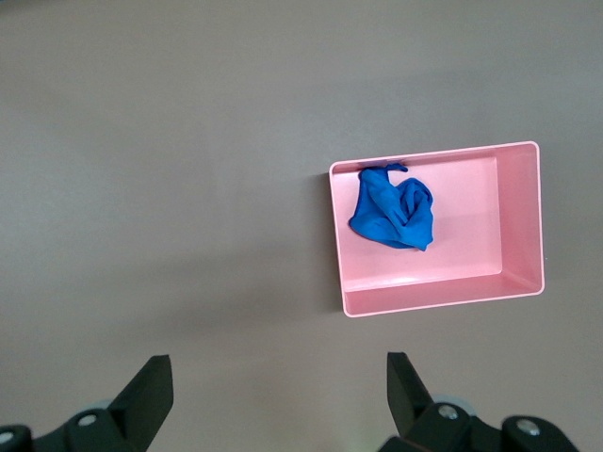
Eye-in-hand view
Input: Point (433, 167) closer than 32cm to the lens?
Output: no
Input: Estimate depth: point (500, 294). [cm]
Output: 58.9cm
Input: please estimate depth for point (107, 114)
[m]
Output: 0.620m
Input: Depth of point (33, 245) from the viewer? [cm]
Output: 64.2cm
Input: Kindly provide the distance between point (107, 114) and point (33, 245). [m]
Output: 0.269m
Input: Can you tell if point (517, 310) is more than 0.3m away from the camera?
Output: yes
